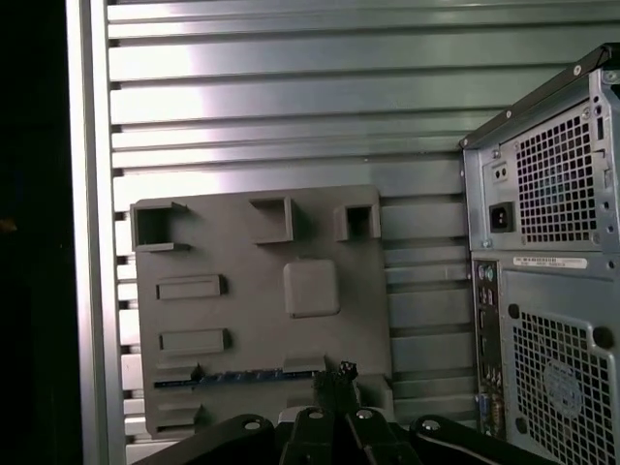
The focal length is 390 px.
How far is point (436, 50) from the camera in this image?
354 mm

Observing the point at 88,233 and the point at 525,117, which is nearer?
the point at 525,117

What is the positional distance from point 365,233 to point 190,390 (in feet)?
0.66

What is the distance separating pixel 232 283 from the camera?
1.100 feet

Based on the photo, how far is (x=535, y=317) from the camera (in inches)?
9.92

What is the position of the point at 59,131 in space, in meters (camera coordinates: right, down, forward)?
(-0.729, -0.312, 1.111)

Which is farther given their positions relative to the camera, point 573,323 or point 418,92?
point 418,92

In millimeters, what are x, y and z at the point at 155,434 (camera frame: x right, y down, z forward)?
(-124, 159, 308)

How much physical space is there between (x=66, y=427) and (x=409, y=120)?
1.25 metres

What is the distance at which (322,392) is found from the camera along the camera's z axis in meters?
0.14

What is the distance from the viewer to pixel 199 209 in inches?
13.28

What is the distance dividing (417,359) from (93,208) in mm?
322

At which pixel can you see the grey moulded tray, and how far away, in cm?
[253,338], 33.5 cm

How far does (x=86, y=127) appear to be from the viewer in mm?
345

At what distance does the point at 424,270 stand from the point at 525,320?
0.332 feet

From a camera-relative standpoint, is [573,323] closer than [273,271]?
Yes

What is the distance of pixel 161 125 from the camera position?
34.6 centimetres

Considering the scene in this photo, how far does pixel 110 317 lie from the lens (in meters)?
0.34
